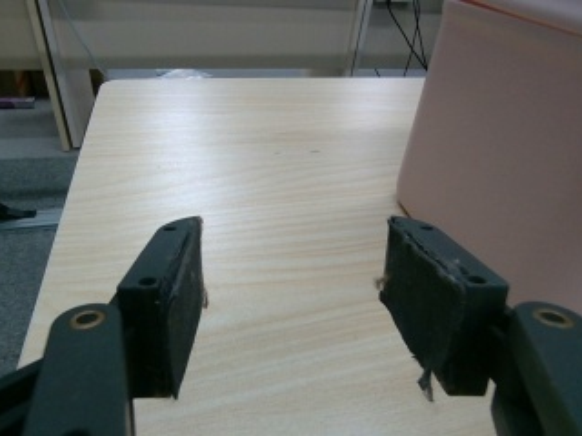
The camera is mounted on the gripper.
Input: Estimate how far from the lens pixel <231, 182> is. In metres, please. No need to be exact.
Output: 0.28
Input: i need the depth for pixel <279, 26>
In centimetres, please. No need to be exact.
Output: 150
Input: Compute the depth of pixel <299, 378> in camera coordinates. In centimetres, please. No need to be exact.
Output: 16
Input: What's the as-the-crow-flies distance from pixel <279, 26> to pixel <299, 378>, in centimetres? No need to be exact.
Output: 156
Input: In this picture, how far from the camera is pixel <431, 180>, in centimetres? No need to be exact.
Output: 24
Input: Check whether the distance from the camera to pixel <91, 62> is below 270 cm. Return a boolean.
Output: true
